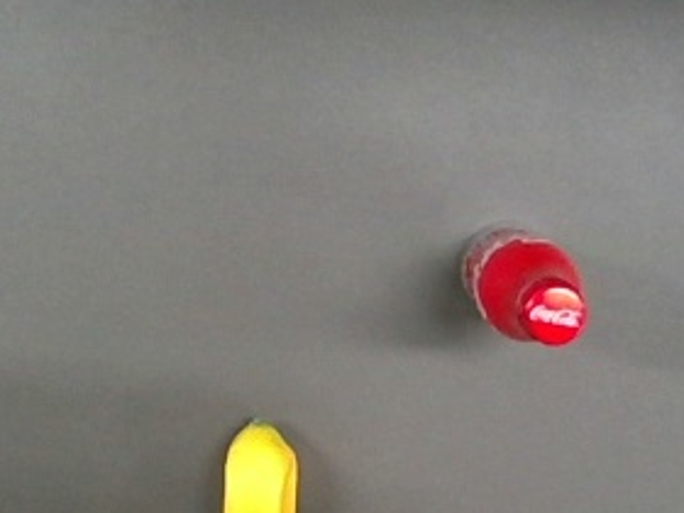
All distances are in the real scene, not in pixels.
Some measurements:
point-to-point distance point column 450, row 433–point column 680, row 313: 163 mm.
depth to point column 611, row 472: 615 mm.
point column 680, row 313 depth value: 600 mm.
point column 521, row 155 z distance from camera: 586 mm.
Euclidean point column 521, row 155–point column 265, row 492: 252 mm.
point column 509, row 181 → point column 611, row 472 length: 202 mm.
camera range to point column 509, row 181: 588 mm.
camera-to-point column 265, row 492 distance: 555 mm.
